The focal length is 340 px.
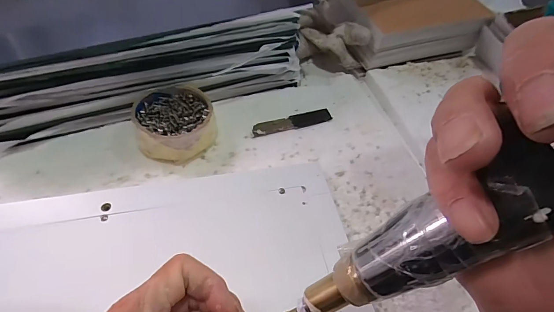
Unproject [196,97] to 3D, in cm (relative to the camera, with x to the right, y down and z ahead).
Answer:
(-9.3, -6.7, 38.4)

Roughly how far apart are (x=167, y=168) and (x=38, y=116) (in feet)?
0.47

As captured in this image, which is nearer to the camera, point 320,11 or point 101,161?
point 101,161

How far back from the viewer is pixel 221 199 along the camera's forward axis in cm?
33.2

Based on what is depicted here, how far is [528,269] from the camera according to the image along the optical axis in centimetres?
12.8

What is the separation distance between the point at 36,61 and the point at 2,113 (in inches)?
2.77

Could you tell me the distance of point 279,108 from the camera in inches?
16.69

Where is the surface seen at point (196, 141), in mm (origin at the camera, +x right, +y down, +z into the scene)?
(-82, -15, 341)

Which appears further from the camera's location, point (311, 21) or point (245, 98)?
point (311, 21)

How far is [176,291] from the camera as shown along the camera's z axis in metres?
0.21

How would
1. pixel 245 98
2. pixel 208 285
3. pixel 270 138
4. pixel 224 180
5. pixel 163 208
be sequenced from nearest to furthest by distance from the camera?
pixel 208 285 → pixel 163 208 → pixel 224 180 → pixel 270 138 → pixel 245 98

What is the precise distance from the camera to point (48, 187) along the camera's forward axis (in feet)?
1.09

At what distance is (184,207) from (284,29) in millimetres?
230

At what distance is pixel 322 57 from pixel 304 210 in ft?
0.95

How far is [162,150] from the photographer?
0.34 metres

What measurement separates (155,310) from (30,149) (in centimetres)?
26.9

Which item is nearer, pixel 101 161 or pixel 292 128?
pixel 101 161

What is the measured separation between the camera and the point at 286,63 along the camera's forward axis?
0.42 m

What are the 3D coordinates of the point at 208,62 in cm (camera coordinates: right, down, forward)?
(-7.7, -10.6, 37.9)

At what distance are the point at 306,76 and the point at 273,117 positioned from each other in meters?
0.12

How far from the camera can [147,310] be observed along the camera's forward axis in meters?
0.19

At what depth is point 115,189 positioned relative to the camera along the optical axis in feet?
1.06

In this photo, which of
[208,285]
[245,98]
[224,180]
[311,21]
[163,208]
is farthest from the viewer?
[311,21]
